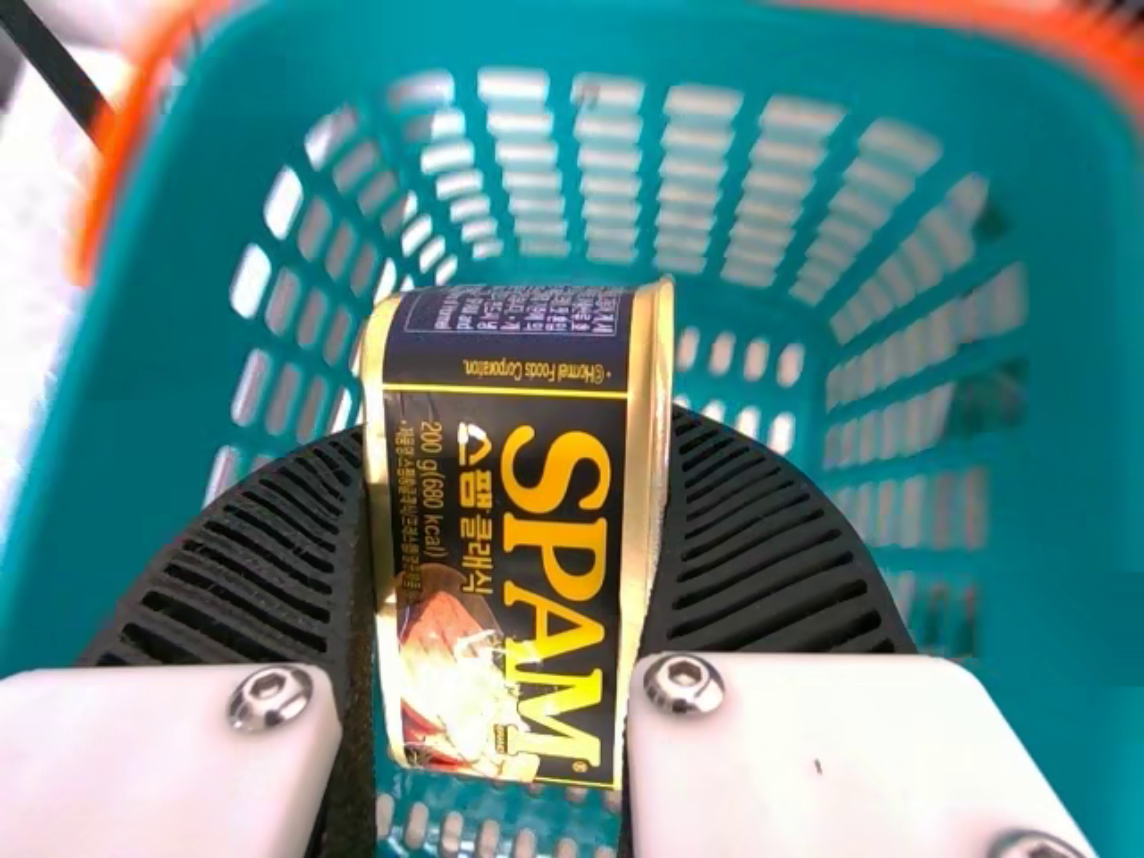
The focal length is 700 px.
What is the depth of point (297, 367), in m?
0.262
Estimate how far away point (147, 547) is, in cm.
19.6
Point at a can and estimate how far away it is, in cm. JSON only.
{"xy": [519, 401], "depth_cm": 10.4}
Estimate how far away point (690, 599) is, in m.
0.088
